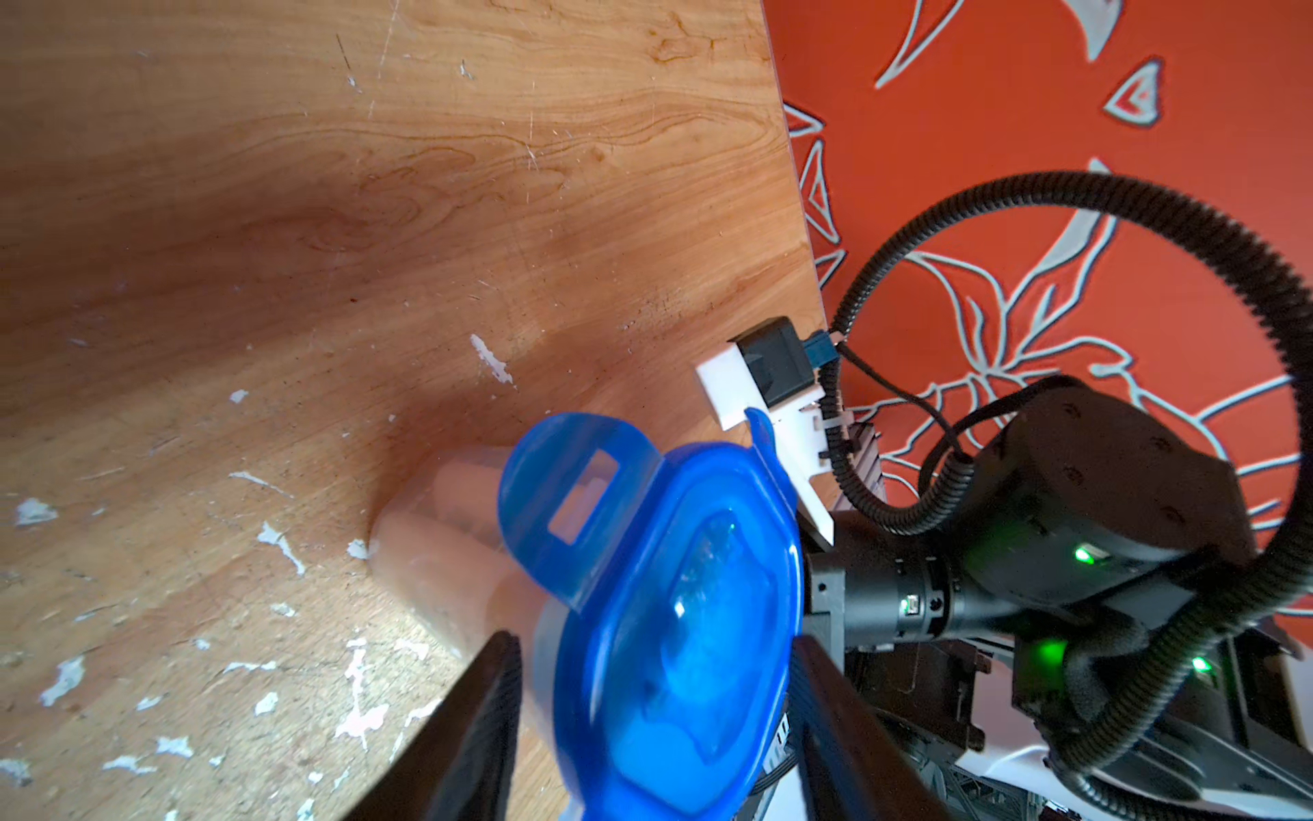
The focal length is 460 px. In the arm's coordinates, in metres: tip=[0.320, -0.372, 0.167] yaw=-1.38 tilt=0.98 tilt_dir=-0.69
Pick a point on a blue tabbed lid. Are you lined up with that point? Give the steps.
Blue tabbed lid: at (672, 571)
Spot straight below the gripper: (664, 657)
Offset right in the image ≈ -0.003 m
Offset up in the image ≈ 0.017 m
Image right, in the arm's axes = (cos(yaw), sin(yaw)) = (cos(-1.38), sin(-1.38)) = (0.190, -0.982)
Image up, in the arm's axes = (-sin(yaw), cos(yaw)) = (0.982, 0.190)
Move = offset right * image right + offset up * image up = -0.003 * (0.190, -0.982) + 0.017 * (0.982, 0.190) = (0.016, 0.006) m
Target = tip + move = (0.320, -0.372) + (0.016, 0.006) = (0.336, -0.366) m
Length of the move = sqrt(0.016^2 + 0.006^2) = 0.017 m
Lined up (within 0.02 m)? 0.017 < 0.02, so yes
